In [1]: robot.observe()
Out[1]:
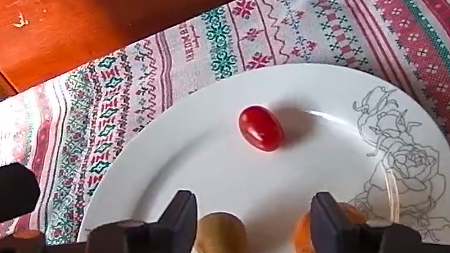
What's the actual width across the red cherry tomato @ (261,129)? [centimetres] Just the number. 2.1
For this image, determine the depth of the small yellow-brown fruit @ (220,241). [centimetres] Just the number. 21.0
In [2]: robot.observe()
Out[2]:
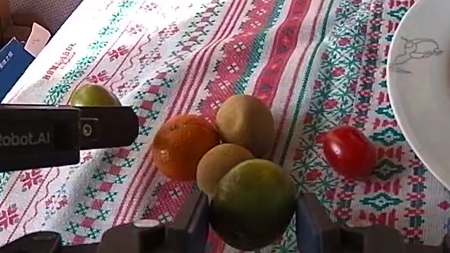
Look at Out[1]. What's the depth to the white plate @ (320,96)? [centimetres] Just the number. 27.1
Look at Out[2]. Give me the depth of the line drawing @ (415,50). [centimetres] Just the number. 22.8
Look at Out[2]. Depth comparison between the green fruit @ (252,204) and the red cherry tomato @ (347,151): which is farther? red cherry tomato
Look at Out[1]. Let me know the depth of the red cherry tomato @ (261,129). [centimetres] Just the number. 25.9
